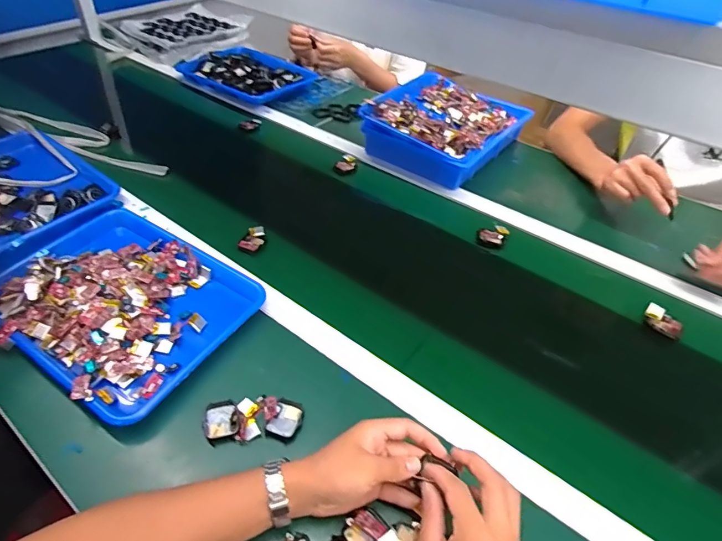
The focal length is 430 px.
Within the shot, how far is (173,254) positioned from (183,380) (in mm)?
227

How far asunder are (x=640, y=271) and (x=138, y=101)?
131.9 cm

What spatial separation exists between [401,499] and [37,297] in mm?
495

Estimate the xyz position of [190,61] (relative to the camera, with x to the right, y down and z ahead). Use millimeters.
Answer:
(-459, -559, 1128)

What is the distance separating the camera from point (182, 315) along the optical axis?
0.562m

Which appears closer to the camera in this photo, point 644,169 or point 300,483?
point 300,483

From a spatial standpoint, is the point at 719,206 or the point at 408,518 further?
the point at 719,206

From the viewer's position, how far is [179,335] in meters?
0.540

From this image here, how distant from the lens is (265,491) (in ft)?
1.252

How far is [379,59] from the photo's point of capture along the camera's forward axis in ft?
3.905

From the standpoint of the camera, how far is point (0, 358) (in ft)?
1.635

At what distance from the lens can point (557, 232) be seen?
32.40 inches

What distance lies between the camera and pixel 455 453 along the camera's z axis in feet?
1.355

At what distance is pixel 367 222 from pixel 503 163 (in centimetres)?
42.8

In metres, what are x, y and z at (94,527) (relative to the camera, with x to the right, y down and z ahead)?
(-0.220, 0.211, 0.341)

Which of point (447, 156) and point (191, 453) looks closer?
point (191, 453)

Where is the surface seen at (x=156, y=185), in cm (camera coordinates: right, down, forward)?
(-39.2, -16.3, 80.4)

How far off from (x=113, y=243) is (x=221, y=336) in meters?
0.292

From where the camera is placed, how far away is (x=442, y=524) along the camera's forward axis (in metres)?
0.367

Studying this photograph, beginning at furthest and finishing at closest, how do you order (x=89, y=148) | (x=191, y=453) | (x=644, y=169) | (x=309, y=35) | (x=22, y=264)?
(x=309, y=35) > (x=89, y=148) > (x=644, y=169) > (x=22, y=264) > (x=191, y=453)

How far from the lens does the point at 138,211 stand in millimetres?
719

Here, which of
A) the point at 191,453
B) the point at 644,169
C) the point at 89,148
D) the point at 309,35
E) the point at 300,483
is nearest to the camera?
the point at 300,483

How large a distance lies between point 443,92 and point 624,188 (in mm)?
431
